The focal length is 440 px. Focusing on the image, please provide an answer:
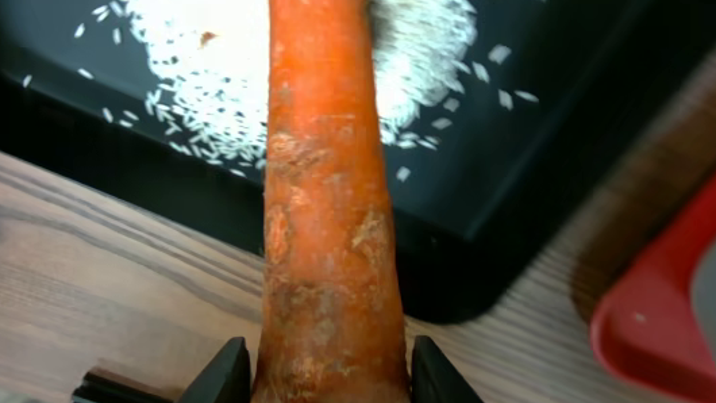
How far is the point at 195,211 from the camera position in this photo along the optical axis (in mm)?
194

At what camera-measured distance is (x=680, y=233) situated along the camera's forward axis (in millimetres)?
211

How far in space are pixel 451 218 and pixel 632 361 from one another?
0.135 meters

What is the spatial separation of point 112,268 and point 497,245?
0.218 metres

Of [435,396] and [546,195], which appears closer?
[435,396]

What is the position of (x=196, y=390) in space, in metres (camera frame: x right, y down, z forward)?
(-0.026, 0.030, 0.068)

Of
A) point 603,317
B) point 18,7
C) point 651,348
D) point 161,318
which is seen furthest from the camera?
point 161,318

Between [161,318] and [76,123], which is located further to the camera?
[161,318]

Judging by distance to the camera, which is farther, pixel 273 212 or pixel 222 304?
pixel 222 304

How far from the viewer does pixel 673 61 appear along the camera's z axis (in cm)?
15.2

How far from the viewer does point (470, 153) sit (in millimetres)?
201

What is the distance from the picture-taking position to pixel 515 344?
25.9 cm

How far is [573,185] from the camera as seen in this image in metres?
0.174

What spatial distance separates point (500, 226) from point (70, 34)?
0.211 meters

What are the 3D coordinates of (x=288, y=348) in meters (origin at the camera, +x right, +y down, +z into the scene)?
(-0.011, 0.023, 0.067)

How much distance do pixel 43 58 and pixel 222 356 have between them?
185mm

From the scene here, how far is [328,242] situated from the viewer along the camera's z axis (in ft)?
0.229

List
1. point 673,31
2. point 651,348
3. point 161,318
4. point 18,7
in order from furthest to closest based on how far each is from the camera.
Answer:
1. point 161,318
2. point 651,348
3. point 18,7
4. point 673,31

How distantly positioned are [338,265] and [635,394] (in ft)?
0.946

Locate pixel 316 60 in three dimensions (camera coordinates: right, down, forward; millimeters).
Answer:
(-7, -25, 77)

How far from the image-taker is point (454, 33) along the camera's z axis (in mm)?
176

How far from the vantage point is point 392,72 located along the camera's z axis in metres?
0.183

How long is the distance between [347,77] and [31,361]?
1.166 ft
